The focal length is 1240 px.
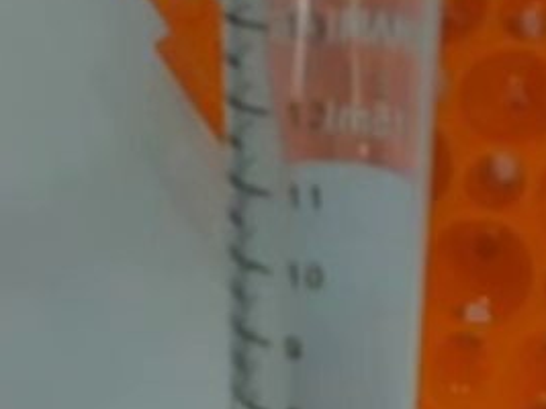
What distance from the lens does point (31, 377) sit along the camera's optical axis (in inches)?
14.30

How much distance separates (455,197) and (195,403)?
94 millimetres

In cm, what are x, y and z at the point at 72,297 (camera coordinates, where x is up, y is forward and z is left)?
(-2.8, 37.1, 6.0)

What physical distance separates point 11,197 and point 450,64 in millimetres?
140

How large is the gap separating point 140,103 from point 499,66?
113 mm

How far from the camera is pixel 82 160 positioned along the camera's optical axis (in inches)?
15.23

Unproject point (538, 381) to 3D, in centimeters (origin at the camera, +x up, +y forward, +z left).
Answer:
(-4.6, 32.2, -6.9)

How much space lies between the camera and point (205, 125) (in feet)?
1.25

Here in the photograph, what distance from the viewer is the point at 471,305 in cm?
32.8

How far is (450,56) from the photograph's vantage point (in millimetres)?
351

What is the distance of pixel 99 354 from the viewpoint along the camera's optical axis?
1.191ft

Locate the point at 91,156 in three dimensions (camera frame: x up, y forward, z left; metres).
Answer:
(0.015, 0.387, 0.056)

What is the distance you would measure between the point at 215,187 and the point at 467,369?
0.10m

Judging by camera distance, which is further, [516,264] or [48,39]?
[48,39]

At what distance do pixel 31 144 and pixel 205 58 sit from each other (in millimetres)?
67

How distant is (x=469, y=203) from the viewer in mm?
337

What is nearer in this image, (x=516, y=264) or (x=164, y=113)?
(x=516, y=264)

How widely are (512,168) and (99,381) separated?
0.13m

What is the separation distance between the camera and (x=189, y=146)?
38.3cm

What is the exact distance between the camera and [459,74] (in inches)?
13.73
